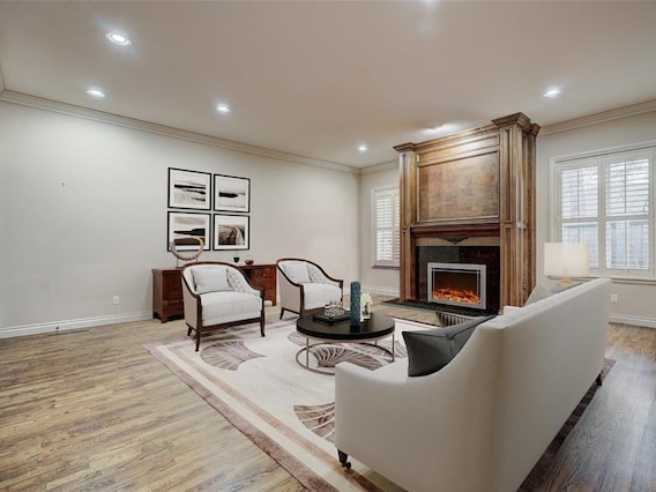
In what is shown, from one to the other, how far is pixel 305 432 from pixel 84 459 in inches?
47.1

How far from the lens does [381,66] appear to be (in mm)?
3526

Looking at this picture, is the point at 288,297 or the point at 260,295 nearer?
the point at 260,295

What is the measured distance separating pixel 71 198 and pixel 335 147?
4.12m

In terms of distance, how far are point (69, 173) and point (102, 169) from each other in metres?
0.37

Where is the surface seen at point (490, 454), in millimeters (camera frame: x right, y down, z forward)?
(578, 741, 1207)

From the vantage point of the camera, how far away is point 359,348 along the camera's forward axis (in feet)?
12.1

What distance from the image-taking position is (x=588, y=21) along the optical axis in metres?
2.77

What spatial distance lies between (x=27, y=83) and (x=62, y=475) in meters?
4.26

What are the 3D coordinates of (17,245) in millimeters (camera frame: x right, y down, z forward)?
(-3720, -7, 4366)

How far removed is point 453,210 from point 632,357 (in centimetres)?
303

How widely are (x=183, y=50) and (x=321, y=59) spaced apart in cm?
129

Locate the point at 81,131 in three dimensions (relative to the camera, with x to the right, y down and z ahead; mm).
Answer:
(-3271, -1531, 4790)

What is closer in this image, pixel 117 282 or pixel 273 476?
pixel 273 476

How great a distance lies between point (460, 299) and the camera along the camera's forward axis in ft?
19.2

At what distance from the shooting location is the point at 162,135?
5.45 metres

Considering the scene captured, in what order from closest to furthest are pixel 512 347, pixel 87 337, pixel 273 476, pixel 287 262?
pixel 512 347
pixel 273 476
pixel 87 337
pixel 287 262

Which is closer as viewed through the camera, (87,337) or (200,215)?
(87,337)

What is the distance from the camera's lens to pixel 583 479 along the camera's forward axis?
166 centimetres

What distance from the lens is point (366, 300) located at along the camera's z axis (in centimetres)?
336

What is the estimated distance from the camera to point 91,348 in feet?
12.8

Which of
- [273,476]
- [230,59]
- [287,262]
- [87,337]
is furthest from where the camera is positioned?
[287,262]

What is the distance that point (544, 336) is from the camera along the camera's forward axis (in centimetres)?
144
